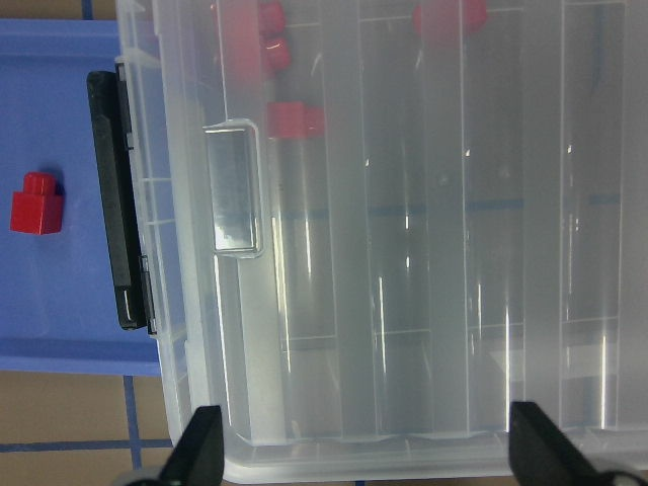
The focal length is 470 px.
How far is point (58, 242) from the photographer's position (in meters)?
0.470

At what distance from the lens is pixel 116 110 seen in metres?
0.309

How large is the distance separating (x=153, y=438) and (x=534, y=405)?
464 millimetres

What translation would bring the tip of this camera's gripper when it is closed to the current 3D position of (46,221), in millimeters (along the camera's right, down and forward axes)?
(-278, -80, 283)

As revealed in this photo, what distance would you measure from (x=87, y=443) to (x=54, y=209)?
9.91 inches

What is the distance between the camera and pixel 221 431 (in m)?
0.143

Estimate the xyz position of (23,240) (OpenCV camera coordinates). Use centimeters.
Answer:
(-30.4, -0.5, 47.0)

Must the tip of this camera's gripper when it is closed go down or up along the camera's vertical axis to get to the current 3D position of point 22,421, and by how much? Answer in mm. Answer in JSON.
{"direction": "down", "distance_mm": 131}

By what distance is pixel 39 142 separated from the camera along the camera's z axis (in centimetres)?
45.8

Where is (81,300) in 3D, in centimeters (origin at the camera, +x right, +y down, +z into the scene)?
(-24.9, 5.6, 47.6)

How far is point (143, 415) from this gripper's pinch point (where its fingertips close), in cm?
41.0

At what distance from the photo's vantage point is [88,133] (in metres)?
0.456

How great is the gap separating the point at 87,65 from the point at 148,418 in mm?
360

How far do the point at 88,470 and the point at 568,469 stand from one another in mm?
538

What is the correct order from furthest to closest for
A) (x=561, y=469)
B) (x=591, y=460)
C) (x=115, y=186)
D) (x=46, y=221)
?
(x=46, y=221) > (x=115, y=186) > (x=591, y=460) > (x=561, y=469)

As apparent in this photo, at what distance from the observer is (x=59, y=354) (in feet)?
1.531

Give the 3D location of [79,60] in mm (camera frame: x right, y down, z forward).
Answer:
(-235, -176, 446)

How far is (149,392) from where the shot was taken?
49.0 centimetres

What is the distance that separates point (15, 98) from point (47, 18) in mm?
82

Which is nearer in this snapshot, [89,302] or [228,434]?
[228,434]

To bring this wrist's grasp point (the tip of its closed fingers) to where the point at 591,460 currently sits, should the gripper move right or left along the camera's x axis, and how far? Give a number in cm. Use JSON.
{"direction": "right", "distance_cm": 13.0}

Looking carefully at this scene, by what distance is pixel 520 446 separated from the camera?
0.138 m

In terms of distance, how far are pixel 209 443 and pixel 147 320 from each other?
8.00 inches

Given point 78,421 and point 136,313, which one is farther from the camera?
point 78,421

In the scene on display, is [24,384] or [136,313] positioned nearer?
[136,313]

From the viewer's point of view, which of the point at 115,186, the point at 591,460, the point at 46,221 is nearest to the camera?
the point at 591,460

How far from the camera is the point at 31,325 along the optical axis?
1.577 ft
